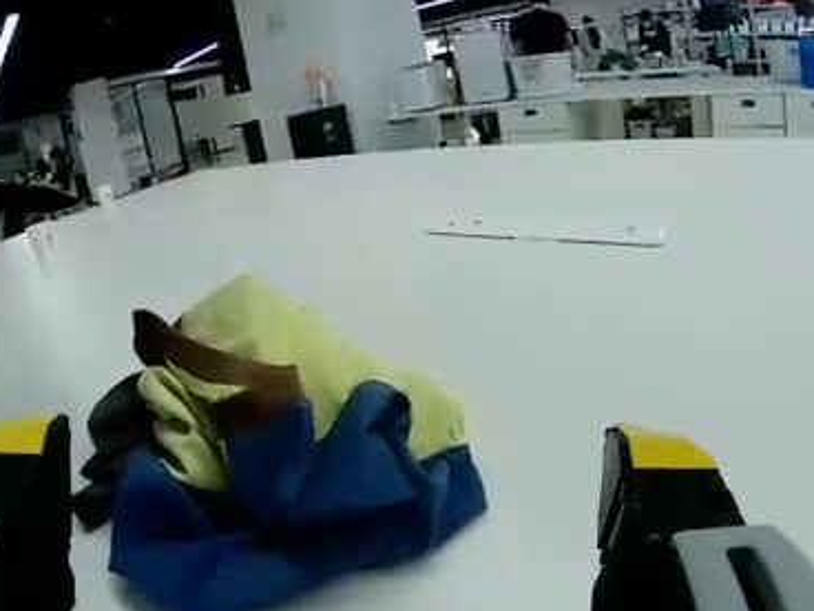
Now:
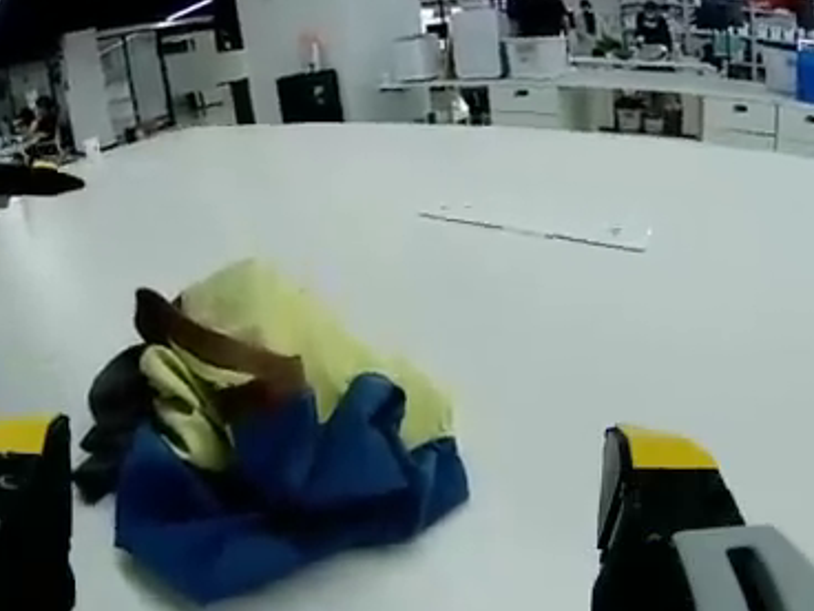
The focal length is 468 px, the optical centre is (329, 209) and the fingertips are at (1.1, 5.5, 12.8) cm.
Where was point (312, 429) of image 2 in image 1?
[308, 441]
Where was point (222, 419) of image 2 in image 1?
[217, 436]
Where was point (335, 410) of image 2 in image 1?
[334, 422]
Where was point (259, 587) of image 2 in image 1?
out of view
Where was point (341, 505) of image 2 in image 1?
[338, 516]
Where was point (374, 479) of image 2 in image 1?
[375, 488]
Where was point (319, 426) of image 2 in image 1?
[317, 438]
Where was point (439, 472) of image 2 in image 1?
[452, 483]
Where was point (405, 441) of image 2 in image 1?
[414, 452]
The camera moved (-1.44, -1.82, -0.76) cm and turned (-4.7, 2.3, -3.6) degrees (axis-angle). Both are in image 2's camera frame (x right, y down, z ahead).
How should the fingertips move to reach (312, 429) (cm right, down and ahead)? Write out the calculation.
Match in image 1: (308, 441)
Lens distortion: large, but it mostly cancels out here
Corrected for the turn = (308, 441) rotated by (4.7, -2.3, 3.6) degrees = (277, 393)
Disparity in y = 393 - 429 = -36 px
Pixels from centre = 393 - 209 = 184 px
Depth = (focal length · move down - pixels from centre · move ahead) / disparity = (468 · (-1.82) - 184 · (-0.76)) / (-36) = (-851.76 - (-139.84)) / (-36) = -711.92 / (-36) = 19.8 cm
Right of the camera ≈ -0.8 cm
Down from the camera ≈ 10.1 cm
Offset = (right, down, depth) - fingertips = (-0.8, 10.1, 19.8) - (1.1, 5.5, 12.8) = (-1.9, 4.6, 7.0) cm
Between the fingers? no
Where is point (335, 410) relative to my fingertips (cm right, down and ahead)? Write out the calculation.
Match in image 1: (334, 422)
Lens distortion: small
Corrected for the turn = (334, 422) rotated by (4.7, -2.3, 3.6) degrees = (304, 377)
Disparity in y = 377 - 410 = -33 px
Pixels from centre = 377 - 209 = 168 px
Depth = (focal length · move down - pixels from centre · move ahead) / disparity = (468 · (-1.82) - 168 · (-0.76)) / (-33) = (-851.76 - (-127.68)) / (-33) = -724.08 / (-33) = 21.9 cm
Right of the camera ≈ 0.3 cm
Down from the camera ≈ 10.0 cm
Offset = (right, down, depth) - fingertips = (0.3, 10.0, 21.9) - (1.1, 5.5, 12.8) = (-0.8, 4.5, 9.1) cm
Between the fingers? no
